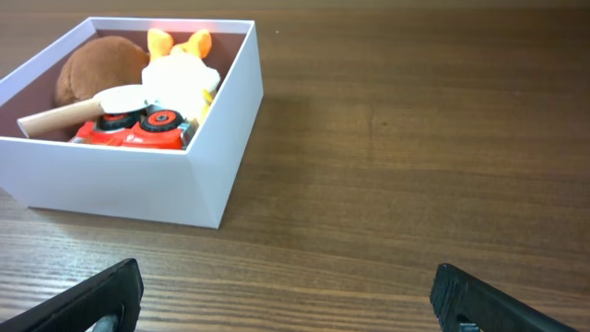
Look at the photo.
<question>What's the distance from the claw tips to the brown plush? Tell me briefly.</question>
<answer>From the end effector fingertips to the brown plush it is 11.4 inches.</answer>
